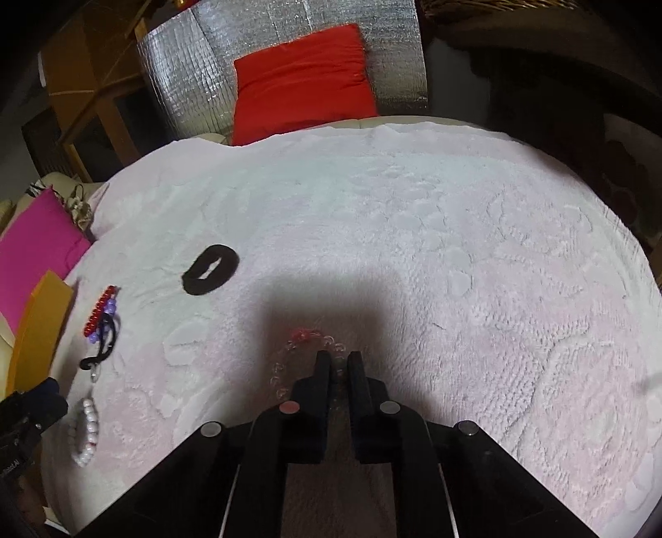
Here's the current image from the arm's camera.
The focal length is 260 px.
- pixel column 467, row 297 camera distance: 133 mm.
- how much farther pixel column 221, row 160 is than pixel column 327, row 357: 298 mm.
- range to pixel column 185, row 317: 158 mm.
